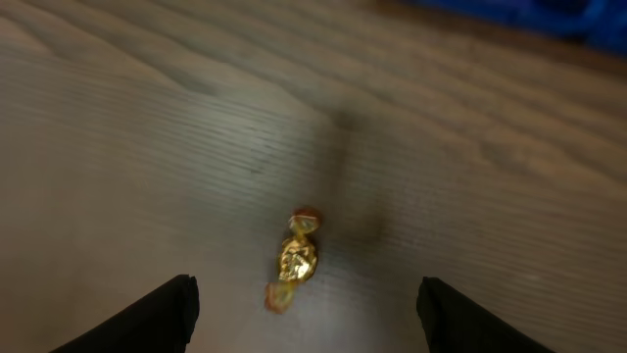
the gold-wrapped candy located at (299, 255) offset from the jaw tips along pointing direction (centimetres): 6.1
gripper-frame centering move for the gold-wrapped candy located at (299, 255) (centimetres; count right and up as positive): (-0.8, -4.5)
